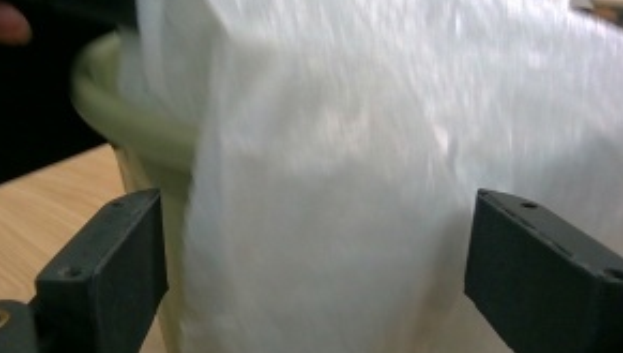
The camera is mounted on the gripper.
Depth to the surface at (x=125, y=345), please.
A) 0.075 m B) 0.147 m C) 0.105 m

A)

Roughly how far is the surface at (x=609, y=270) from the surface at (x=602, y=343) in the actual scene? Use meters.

0.011 m

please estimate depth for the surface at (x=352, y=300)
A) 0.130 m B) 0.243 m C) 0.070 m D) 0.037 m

A)

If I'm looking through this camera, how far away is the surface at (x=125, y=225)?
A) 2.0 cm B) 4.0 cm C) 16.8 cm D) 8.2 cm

D)

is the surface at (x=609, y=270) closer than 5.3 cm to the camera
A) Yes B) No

B)

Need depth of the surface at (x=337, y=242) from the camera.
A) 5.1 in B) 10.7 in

A)

